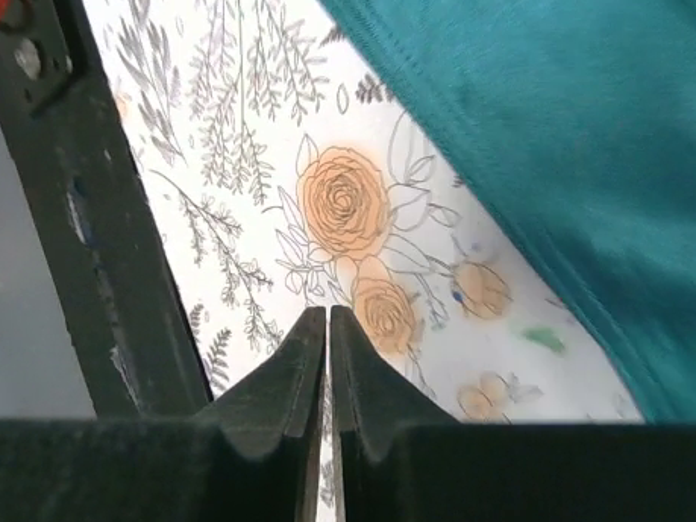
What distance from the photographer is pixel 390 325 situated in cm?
20.9

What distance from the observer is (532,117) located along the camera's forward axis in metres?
0.158

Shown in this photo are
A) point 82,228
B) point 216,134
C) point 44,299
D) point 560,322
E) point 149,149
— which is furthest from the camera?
point 44,299

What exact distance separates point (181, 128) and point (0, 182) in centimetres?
20.6

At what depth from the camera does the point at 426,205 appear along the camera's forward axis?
0.617 ft

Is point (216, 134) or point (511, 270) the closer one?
point (511, 270)

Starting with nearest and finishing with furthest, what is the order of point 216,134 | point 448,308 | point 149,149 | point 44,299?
point 448,308 < point 216,134 < point 149,149 < point 44,299

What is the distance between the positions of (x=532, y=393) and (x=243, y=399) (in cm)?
11.9

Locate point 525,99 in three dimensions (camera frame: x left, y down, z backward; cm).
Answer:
(-4.7, -4.3, -15.8)

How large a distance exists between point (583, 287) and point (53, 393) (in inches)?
14.76

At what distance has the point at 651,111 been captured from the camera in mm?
141

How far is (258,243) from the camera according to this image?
0.791 feet

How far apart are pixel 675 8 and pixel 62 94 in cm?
28.9

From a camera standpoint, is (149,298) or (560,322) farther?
(149,298)

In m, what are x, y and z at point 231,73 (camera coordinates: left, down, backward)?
(0.045, -0.073, -0.228)

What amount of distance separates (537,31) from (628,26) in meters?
0.022

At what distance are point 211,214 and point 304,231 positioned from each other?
5.3cm

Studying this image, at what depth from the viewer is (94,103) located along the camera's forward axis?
293 millimetres

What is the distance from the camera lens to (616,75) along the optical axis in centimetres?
14.4

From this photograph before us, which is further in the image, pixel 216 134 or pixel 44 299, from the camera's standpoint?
pixel 44 299

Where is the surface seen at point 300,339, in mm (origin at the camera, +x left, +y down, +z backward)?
(9, 15, -116)

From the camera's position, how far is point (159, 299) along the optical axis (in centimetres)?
29.6

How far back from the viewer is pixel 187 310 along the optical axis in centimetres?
28.3
